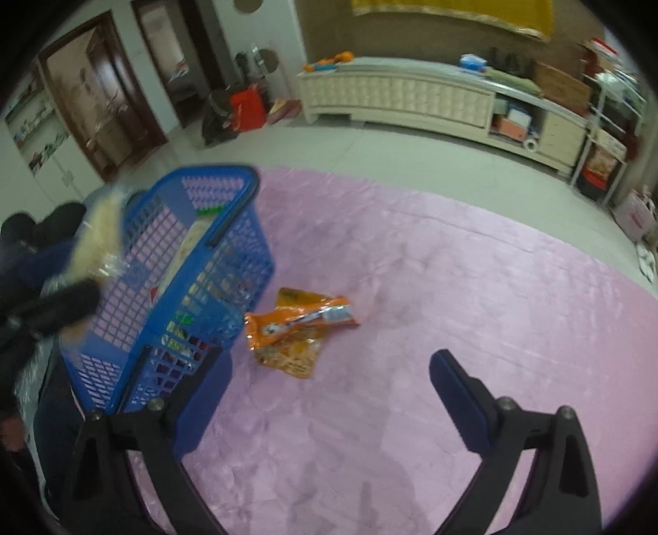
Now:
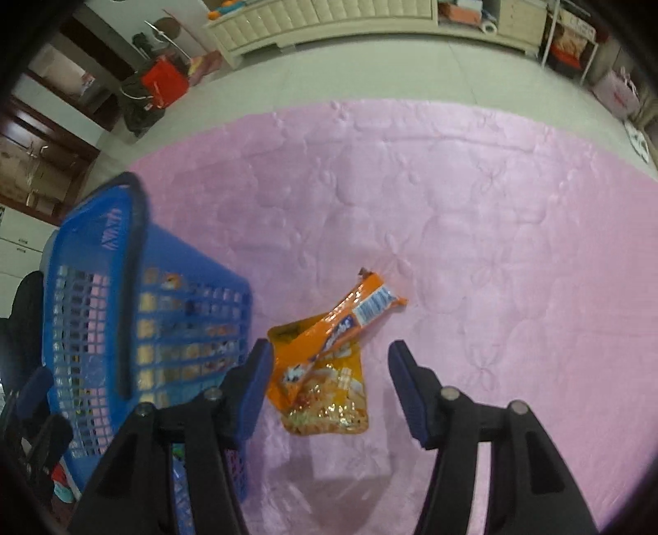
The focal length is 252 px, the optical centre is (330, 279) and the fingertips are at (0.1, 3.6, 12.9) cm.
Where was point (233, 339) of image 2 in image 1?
[254, 290]
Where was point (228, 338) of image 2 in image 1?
[249, 288]
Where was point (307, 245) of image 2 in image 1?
[319, 254]
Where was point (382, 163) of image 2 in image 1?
[381, 222]
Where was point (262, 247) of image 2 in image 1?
[291, 249]
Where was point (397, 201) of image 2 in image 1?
[381, 245]
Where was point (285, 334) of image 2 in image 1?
[289, 296]
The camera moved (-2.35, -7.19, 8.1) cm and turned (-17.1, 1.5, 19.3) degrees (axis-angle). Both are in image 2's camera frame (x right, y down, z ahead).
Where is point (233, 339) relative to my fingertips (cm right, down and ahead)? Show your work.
In image 1: (254, 290)
Lens distortion: small
With the camera's turn undone = (254, 290) rotated by (17.1, -1.5, -19.3) degrees = (241, 241)
Shift in y = 241 − 339 = -98 px
Pixels from centre = 241 − 279 = -38 px
Depth = (focal length × move down − pixels from centre × move ahead) ÷ shift = (252 × (-7.19) − (-38) × 8.1) ÷ (-98) = (-1811.88 − (-307.8)) ÷ (-98) = -1504.08 ÷ (-98) = 15.3 cm
Right of the camera ≈ -6.3 cm
Down from the camera ≈ 3.9 cm
Offset = (right, down, depth) − fingertips = (-6.3, 3.9, 15.3) − (0.1, 3.6, 12.9) = (-6.4, 0.3, 2.4) cm
Between the fingers? no
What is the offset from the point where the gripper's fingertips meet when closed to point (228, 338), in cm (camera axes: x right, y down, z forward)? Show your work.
In image 1: (249, 288)
Lens distortion: small
With the camera's turn undone = (249, 288) rotated by (17.1, -1.5, -19.3) degrees = (235, 241)
Shift in y = 241 − 338 = -97 px
Pixels from centre = 241 − 279 = -38 px
Depth = (focal length × move down − pixels from centre × move ahead) ÷ shift = (252 × (-7.19) − (-38) × 8.1) ÷ (-97) = (-1811.88 − (-307.8)) ÷ (-97) = -1504.08 ÷ (-97) = 15.5 cm
Right of the camera ≈ -6.8 cm
Down from the camera ≈ 3.9 cm
Offset = (right, down, depth) − fingertips = (-6.8, 3.9, 15.5) − (0.1, 3.6, 12.9) = (-6.9, 0.3, 2.6) cm
Between the fingers? no
